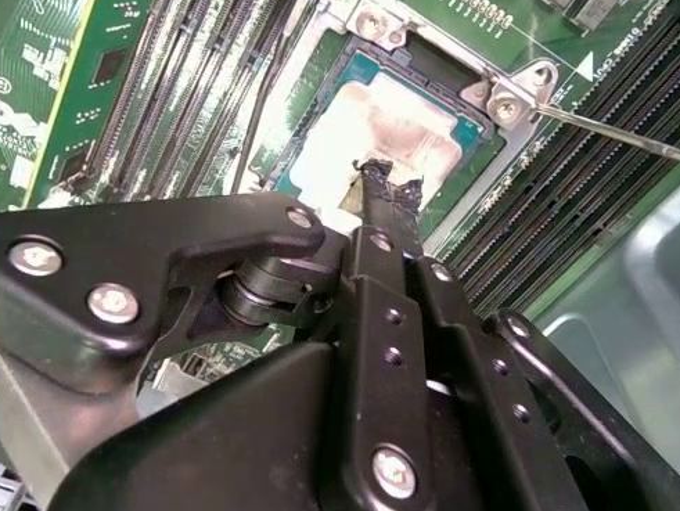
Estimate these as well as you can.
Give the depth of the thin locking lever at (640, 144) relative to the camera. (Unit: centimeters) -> It's roughly 12.2 centimeters from the lens.
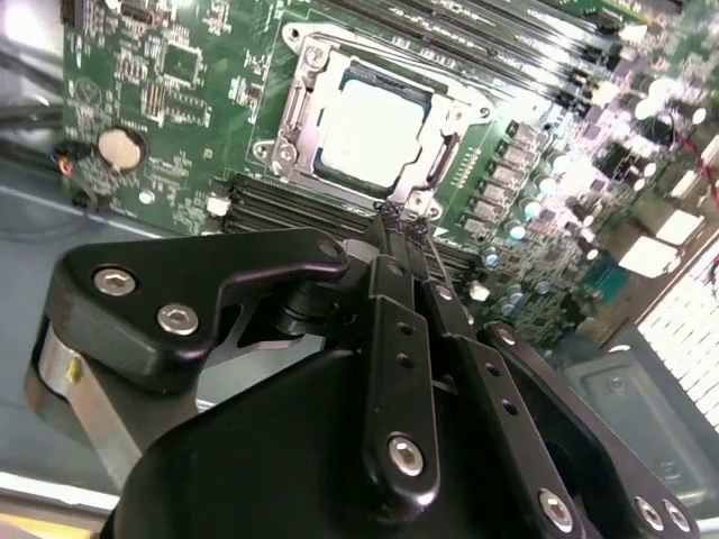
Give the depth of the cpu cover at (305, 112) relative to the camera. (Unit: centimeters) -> It's roughly 20.6 centimeters from the lens.
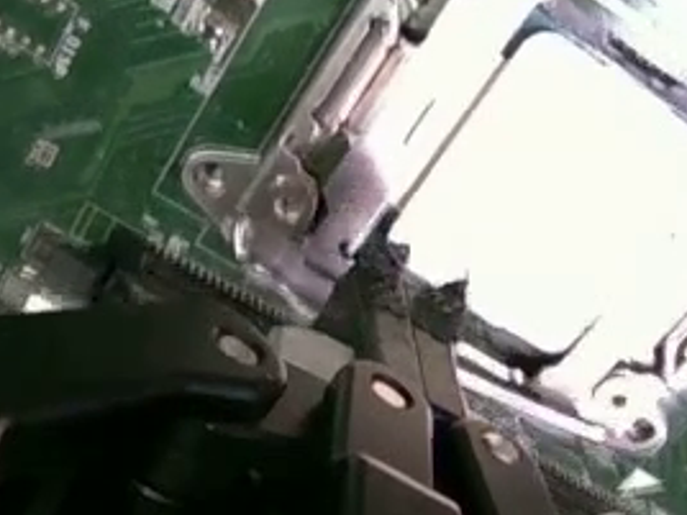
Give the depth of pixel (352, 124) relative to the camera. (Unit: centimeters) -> It's roughly 16.2 centimeters from the lens.
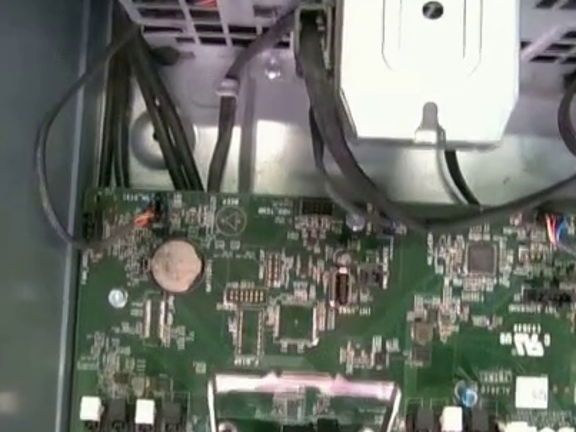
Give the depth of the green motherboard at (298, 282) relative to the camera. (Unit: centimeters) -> It's roughly 22.9 centimeters from the lens.
